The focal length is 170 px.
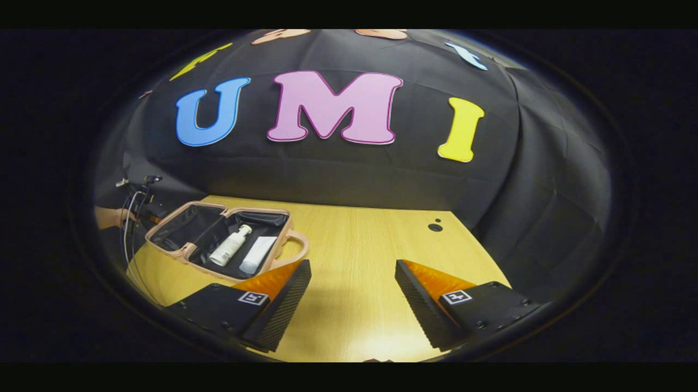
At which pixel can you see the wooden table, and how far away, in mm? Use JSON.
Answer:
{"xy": [354, 245], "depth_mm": 440}

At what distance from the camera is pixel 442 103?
1.073 ft

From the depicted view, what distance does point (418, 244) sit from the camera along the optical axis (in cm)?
45.8

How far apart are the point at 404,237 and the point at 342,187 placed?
0.899 feet

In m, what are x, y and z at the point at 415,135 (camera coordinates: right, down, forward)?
(0.197, -0.249, 0.416)

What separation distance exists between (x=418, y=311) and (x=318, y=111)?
48.9cm

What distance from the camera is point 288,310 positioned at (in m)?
0.080

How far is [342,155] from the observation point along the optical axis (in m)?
0.466

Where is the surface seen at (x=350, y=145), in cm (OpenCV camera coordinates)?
(0.3, -20.8, 44.2)

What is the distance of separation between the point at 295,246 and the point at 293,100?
0.459 metres

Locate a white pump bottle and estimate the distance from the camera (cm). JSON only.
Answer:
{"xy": [230, 246], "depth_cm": 33.3}

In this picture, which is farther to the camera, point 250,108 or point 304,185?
point 304,185

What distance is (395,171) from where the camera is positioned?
19.84 inches

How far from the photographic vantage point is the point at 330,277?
1.085 feet

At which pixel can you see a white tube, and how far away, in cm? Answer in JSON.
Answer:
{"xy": [257, 255], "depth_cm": 34.8}

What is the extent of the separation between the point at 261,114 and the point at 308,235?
0.446m

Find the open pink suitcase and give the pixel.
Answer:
(182, 248)

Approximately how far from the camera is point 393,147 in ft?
1.462

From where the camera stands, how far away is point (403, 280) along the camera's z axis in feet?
0.396

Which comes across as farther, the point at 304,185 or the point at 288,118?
the point at 304,185
